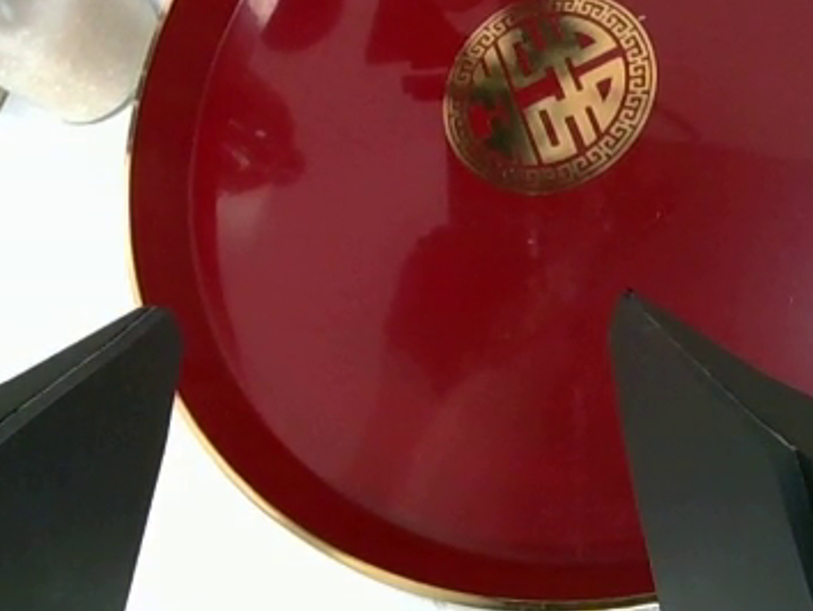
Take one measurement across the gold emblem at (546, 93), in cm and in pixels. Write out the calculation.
True size ≈ 6.8 cm
Endpoints: (446, 93), (653, 93)
Size in pixels = 653 - 446 = 207 px
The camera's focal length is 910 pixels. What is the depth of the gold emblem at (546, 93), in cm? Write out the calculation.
Depth = focal length · true size / size in pixels = 910 · 6.8 / 207 = 29.9 cm
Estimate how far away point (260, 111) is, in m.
0.339
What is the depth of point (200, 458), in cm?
30.4
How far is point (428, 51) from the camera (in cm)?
31.2
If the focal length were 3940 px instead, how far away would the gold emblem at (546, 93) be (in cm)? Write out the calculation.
Depth = focal length · true size / size in pixels = 3940 · 6.8 / 207 = 129.4 cm
